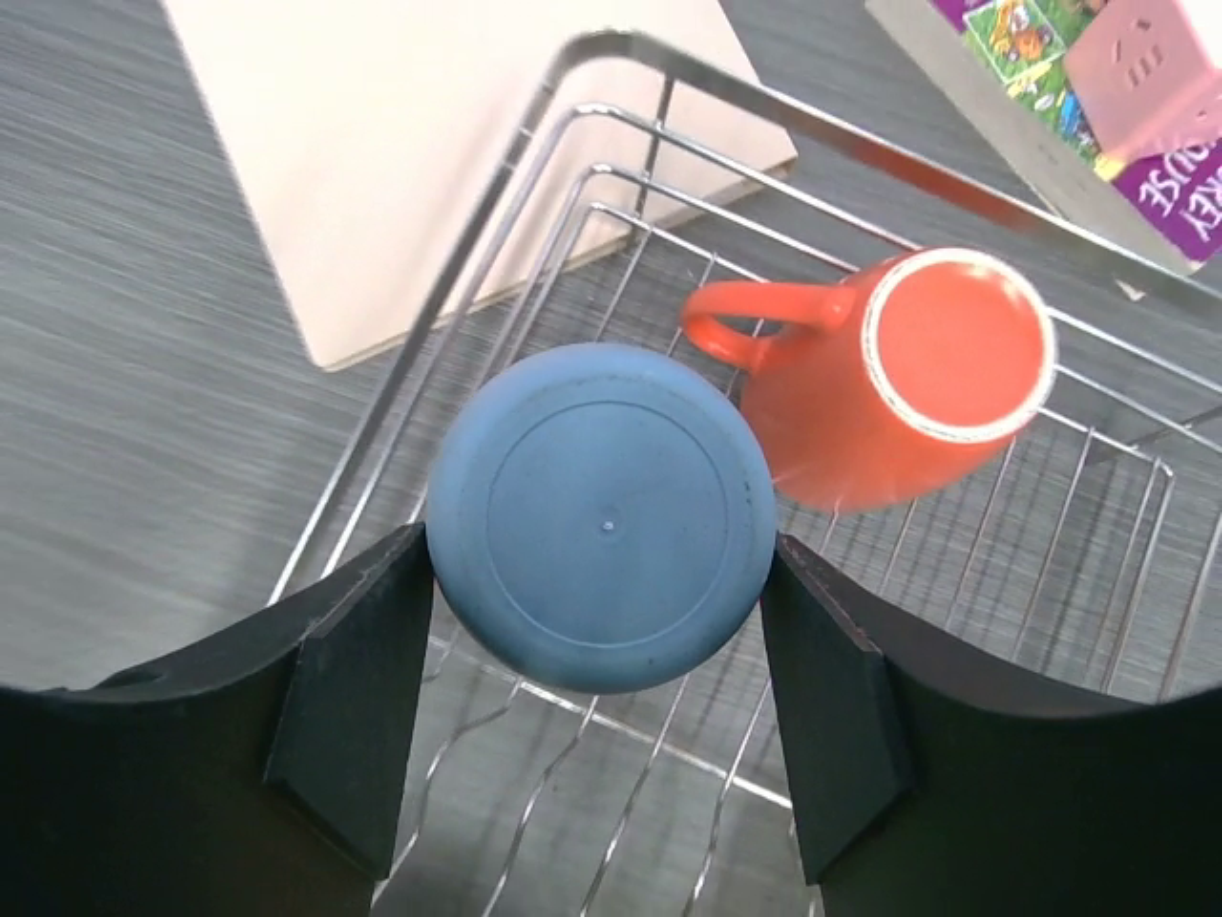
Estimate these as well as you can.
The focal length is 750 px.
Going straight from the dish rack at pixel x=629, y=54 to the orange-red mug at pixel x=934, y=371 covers 6 inches.
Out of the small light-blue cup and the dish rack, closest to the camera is the small light-blue cup.
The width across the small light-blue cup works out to 2 inches.
